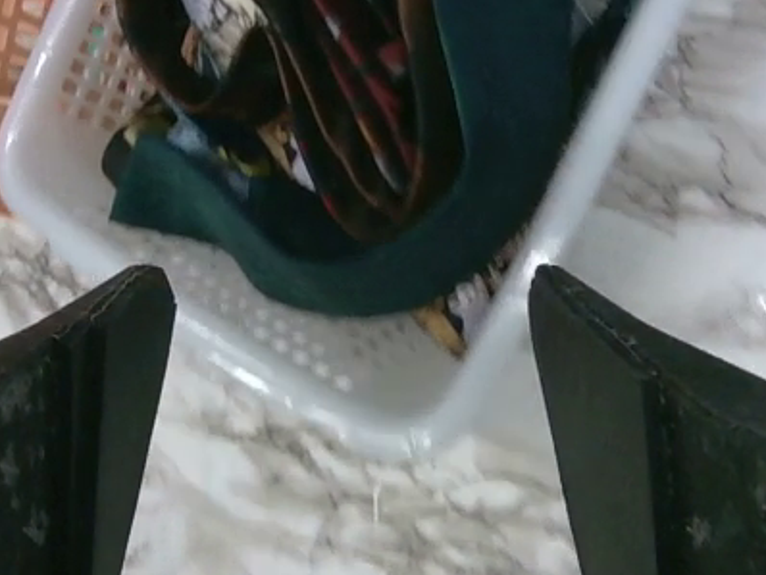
[request] Need the left-right offset of the white basket seen at x=376, y=381 wrt the fingertips. Use a full sentence.
[reply] Relative to the jaws, the side-to-side position of the white basket seen at x=376, y=381 is 0.6 centimeters right.
[request] how much further forward from fingertips to the white basket seen at x=376, y=381
Use a full sentence.
[reply] In the gripper's forward direction, the gap from the tips to the white basket seen at x=376, y=381 measures 5.1 centimeters.
